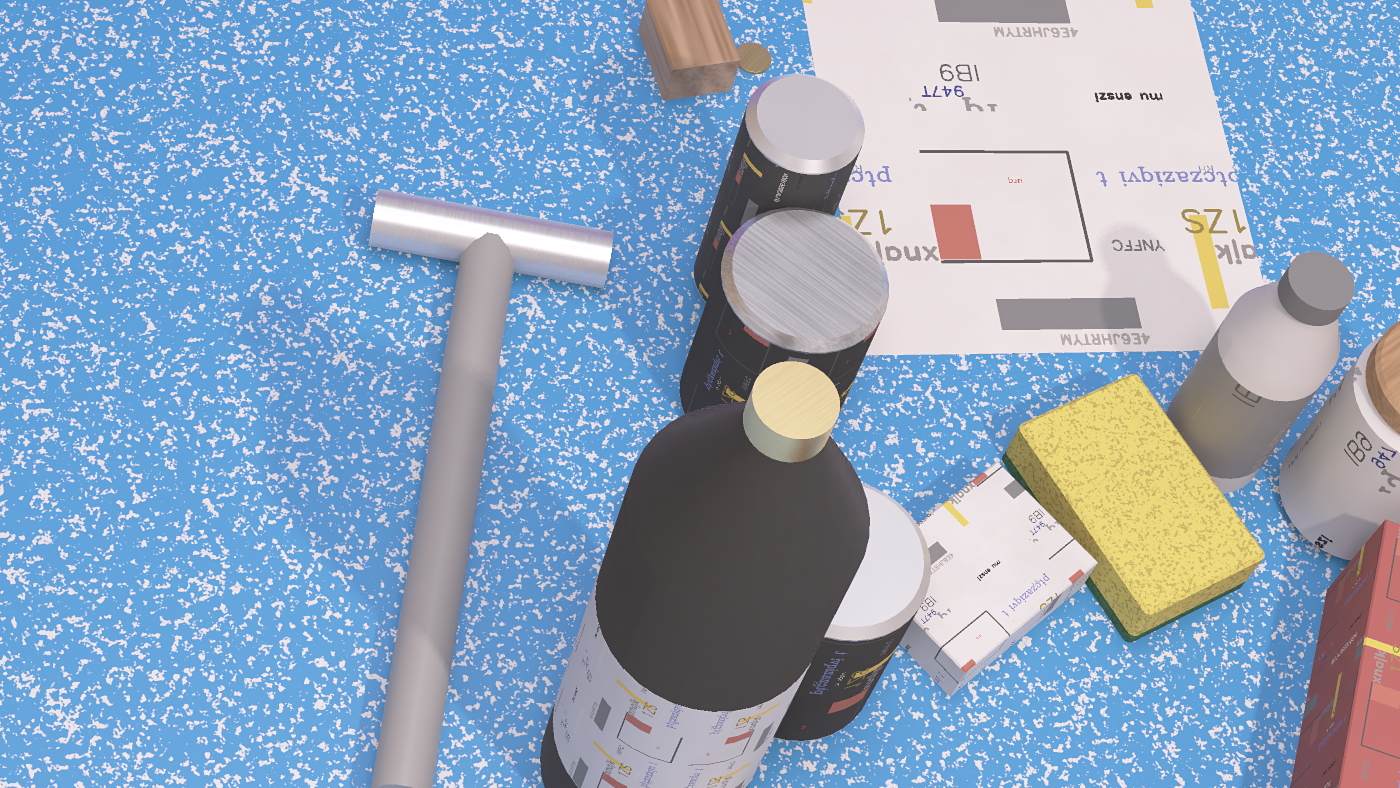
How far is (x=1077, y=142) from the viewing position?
1419 mm

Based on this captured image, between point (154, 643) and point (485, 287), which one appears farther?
point (485, 287)

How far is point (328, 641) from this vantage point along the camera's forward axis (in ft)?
3.96

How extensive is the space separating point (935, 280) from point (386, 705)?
0.35 meters

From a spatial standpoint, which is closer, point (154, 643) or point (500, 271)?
point (154, 643)

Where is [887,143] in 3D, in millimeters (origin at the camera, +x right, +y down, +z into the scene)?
(93, -124, 1397)

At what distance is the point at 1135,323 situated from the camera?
1.37m

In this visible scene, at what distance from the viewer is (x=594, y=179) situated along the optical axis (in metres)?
1.35

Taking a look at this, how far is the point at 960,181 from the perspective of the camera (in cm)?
139.3

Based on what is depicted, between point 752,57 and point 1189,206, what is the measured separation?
230 millimetres

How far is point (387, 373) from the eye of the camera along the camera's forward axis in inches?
50.35

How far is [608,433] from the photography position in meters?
1.28

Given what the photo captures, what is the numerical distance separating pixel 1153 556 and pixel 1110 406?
0.255 feet

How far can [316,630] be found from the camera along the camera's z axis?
1209mm

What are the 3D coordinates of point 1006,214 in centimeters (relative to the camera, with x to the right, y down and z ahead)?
(15.0, -8.8, 138.8)

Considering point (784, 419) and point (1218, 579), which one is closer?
point (784, 419)

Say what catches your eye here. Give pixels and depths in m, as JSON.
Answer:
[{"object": "coin", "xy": [753, 58], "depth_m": 1.406}, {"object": "bottle", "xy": [1262, 368], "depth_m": 1.240}]

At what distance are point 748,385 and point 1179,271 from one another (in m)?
0.27
